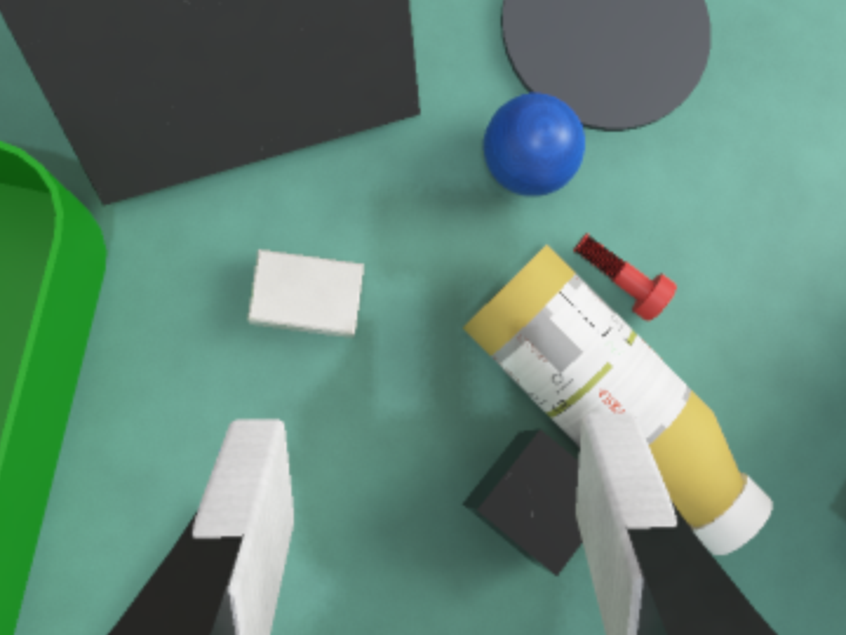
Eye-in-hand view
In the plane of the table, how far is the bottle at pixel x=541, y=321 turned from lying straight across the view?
About 45 deg.
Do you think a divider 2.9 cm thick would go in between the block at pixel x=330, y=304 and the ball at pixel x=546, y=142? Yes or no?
Yes.
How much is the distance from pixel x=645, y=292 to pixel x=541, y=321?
About 6.1 cm.
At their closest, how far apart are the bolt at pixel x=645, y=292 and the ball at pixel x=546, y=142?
About 2.1 cm.
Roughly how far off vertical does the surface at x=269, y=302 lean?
About 90 deg.
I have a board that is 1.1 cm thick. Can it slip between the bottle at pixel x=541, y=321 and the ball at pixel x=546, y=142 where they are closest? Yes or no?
Yes.
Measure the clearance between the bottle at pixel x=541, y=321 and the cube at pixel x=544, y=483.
About 0.5 cm.
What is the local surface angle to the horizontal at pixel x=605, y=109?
About 0 deg.
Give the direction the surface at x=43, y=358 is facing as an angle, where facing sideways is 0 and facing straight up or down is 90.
About 0 deg.
